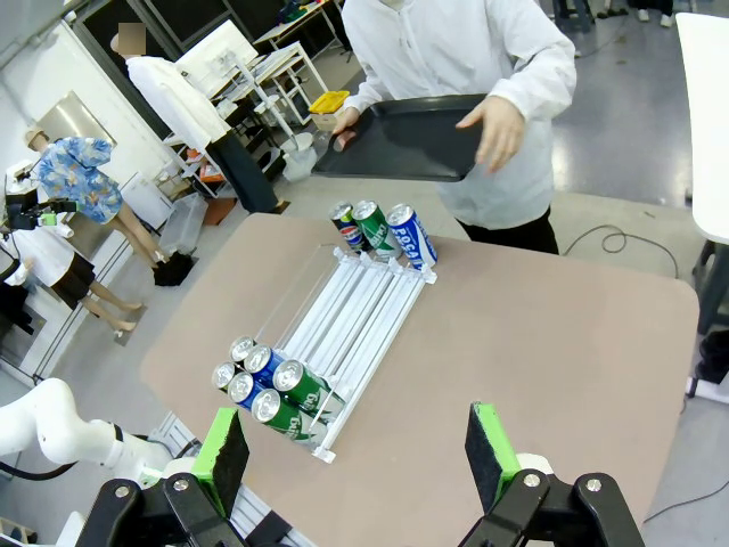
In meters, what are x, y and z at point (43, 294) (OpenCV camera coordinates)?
(-3.329, 0.134, 3.369)

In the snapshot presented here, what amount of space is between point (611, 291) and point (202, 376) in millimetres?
850

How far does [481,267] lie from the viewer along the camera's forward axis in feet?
2.345

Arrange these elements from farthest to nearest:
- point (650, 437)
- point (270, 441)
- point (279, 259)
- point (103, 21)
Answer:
point (103, 21), point (279, 259), point (270, 441), point (650, 437)

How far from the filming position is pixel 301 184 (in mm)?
3057

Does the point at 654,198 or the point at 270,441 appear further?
the point at 654,198

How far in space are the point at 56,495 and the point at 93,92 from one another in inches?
147.02

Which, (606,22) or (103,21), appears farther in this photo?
(103,21)

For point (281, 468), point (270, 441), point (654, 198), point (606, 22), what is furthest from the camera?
point (606, 22)

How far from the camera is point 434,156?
0.693m

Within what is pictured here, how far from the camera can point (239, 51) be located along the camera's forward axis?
263.1 cm

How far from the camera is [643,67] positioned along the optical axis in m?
2.174

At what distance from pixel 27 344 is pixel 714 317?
528.4 centimetres

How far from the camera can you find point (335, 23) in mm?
4589

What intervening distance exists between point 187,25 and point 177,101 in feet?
8.720

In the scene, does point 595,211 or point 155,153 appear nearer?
point 595,211

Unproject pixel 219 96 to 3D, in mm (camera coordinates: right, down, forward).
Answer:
(-1163, -1475, 2930)

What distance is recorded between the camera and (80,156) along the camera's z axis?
2.109 metres

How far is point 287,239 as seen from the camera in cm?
104.8

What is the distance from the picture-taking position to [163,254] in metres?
2.927

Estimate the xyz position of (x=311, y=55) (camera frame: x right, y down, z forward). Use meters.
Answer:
(-0.698, -2.940, 4.798)

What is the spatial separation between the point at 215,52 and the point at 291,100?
0.890 m

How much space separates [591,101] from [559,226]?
1.114m
